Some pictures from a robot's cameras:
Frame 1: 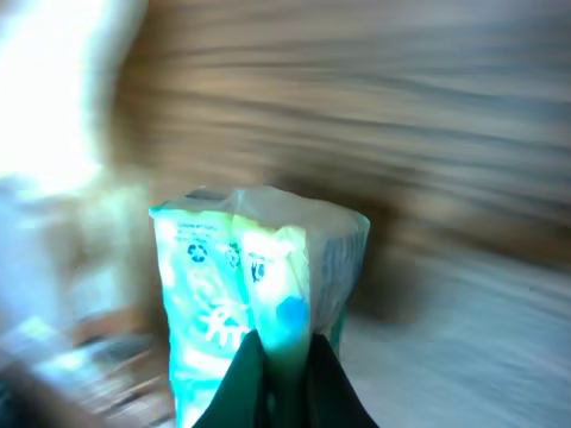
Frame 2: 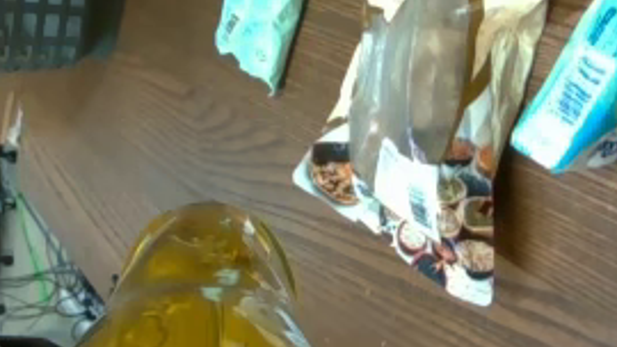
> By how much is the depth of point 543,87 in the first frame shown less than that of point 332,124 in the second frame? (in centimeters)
38.0 cm
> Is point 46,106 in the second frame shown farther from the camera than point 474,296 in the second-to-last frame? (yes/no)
yes
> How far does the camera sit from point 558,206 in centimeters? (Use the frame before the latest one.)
8.1 cm
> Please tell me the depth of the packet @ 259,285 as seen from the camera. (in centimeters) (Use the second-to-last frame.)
8.0 cm
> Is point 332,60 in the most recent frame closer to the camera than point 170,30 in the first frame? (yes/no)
no
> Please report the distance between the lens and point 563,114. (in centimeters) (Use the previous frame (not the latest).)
7.5 cm
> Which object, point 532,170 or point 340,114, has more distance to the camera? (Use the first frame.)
point 340,114
